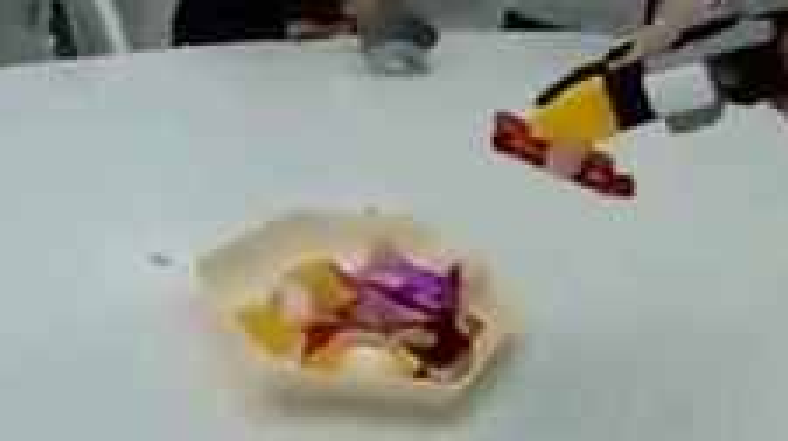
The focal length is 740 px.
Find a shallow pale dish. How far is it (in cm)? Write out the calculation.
Position in the image: (243, 271)
Opposite edges: (205, 292), (519, 322)
Apparent span = √((519 - 205)² + (322 - 292)²) = 315 px
Real span ≈ 20.9 cm
Distance from the camera = focal length · real span / apparent span = 740 · 20.9 / 315 = 49.1 cm
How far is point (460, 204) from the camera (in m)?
0.684
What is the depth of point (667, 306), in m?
0.562
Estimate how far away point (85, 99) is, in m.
0.837
